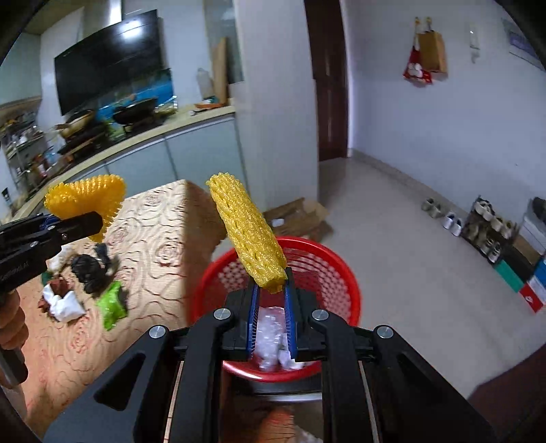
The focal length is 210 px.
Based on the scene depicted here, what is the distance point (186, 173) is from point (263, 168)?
1.444 feet

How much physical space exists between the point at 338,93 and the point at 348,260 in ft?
5.479

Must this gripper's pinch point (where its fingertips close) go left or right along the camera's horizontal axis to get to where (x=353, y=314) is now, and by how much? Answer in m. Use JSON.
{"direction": "right", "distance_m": 0.091}

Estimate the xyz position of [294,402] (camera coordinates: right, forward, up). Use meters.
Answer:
(0.049, 0.325, -0.382)

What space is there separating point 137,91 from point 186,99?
39.5cm

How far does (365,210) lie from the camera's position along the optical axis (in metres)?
1.420

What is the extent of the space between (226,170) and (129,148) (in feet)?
1.864

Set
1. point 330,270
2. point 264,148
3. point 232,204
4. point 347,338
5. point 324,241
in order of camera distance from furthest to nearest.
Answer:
1. point 324,241
2. point 264,148
3. point 330,270
4. point 232,204
5. point 347,338

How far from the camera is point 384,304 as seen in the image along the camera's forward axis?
2.770 ft

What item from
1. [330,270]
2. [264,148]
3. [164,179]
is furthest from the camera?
[164,179]

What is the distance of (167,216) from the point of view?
389 mm

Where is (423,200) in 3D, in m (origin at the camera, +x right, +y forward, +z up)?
(1.280, 1.427, 0.195)

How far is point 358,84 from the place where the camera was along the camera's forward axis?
165.2 centimetres

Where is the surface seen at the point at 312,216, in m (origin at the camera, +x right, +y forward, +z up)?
(0.210, 1.052, 0.036)

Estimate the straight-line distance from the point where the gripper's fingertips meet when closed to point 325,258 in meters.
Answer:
0.173

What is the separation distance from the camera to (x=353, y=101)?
1.824 metres

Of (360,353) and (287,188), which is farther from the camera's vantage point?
(287,188)

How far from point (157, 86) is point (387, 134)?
2.004 meters

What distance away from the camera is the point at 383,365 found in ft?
0.163

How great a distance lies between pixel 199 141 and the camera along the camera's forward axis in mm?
996

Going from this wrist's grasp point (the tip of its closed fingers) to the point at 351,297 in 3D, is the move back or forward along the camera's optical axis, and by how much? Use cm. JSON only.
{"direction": "forward", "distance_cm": 10.1}

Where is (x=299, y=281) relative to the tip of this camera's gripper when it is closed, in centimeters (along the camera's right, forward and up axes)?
(4.7, 21.2, -6.1)

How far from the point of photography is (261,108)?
783 millimetres

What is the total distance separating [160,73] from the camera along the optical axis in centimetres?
105.5

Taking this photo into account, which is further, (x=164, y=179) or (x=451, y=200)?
(x=451, y=200)

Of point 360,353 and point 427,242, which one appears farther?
point 427,242

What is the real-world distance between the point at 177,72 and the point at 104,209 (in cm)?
155.5
